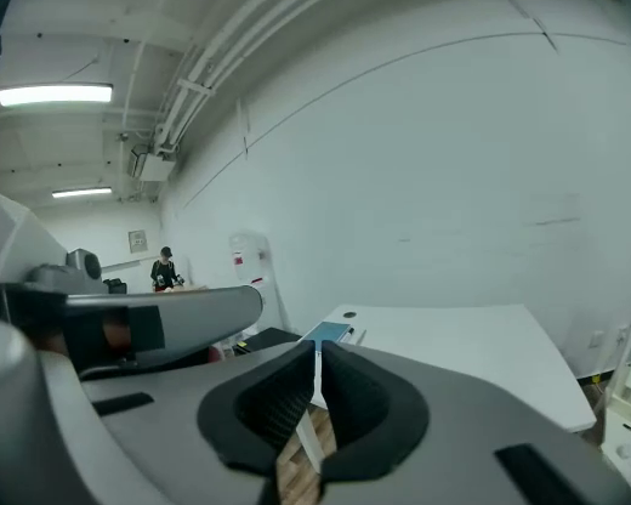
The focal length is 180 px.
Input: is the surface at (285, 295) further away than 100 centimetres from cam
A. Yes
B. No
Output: A.
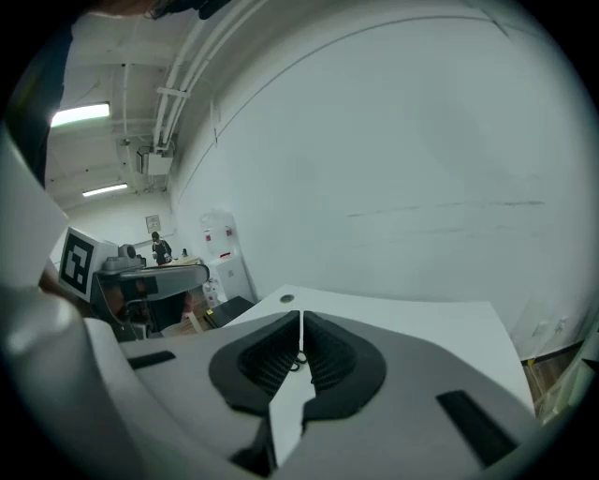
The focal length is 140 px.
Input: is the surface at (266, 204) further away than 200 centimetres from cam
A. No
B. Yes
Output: A.
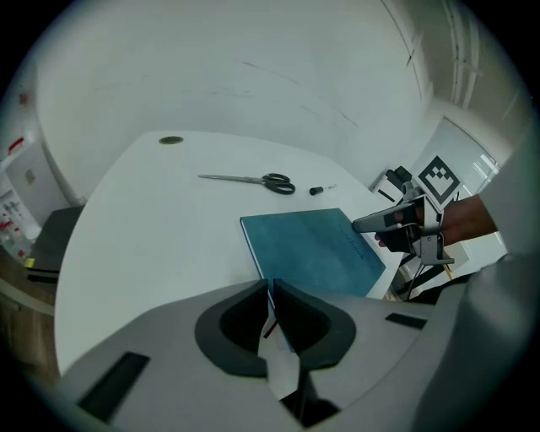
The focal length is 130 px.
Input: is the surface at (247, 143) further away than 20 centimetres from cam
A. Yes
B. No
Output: A.
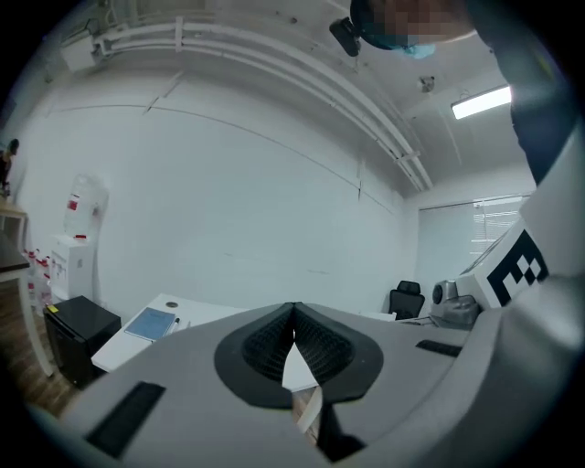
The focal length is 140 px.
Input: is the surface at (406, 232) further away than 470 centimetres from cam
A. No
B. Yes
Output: A.
